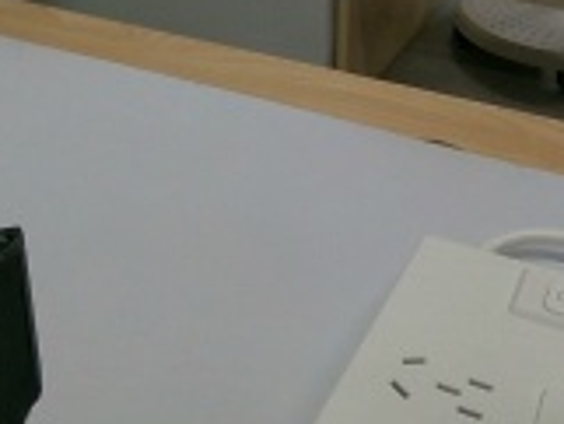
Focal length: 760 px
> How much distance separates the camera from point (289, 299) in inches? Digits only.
12.5
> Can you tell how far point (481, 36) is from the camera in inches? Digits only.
72.1
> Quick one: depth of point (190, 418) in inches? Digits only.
10.5
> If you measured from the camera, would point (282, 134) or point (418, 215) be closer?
point (418, 215)
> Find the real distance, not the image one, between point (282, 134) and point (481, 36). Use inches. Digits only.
60.5
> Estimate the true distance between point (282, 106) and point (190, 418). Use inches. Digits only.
9.0
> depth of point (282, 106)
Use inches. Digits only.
17.8
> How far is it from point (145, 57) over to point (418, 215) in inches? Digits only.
10.8
